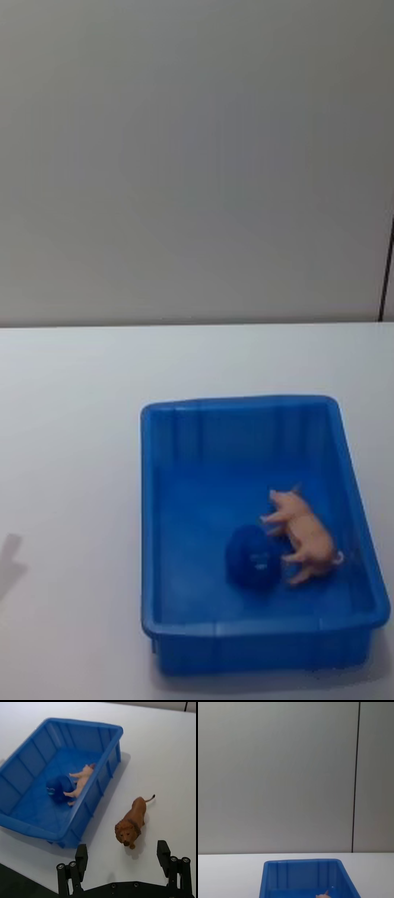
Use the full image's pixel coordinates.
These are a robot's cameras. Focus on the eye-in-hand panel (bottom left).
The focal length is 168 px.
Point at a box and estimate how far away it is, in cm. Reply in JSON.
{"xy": [83, 725], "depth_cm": 33.5}
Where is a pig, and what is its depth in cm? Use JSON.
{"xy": [80, 778], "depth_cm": 31.0}
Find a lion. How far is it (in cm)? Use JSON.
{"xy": [131, 821], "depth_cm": 22.1}
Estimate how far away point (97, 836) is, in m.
0.282
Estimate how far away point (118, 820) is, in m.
0.293
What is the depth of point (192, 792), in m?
0.305
